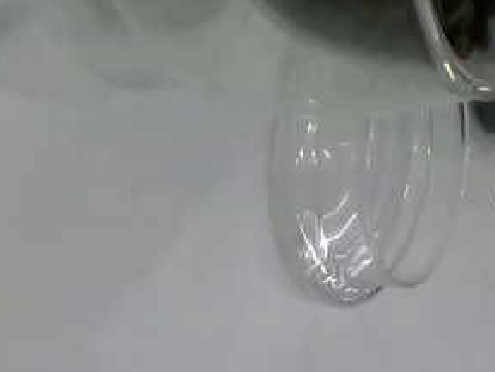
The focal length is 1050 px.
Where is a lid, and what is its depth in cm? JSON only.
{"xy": [368, 190], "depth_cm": 33.7}
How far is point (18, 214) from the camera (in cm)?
21.0
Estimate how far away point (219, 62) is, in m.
0.265
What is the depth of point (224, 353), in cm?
27.2
